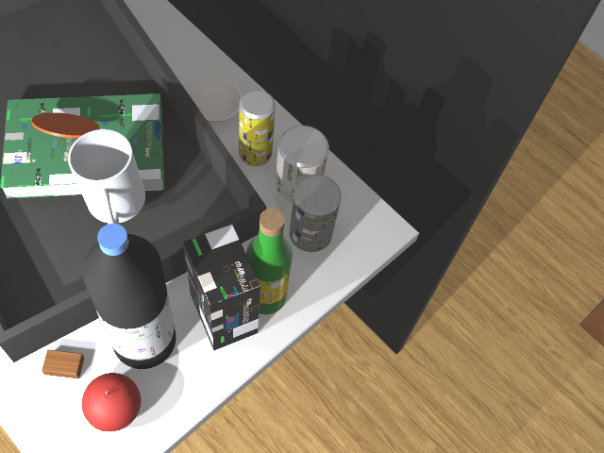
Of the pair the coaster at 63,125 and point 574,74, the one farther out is point 574,74.
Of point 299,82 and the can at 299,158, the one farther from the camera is point 299,82.
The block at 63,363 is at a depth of 1020 mm.
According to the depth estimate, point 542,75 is 1045 mm from the camera.
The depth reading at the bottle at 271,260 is 958 mm.
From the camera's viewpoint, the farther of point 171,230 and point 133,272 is point 171,230.
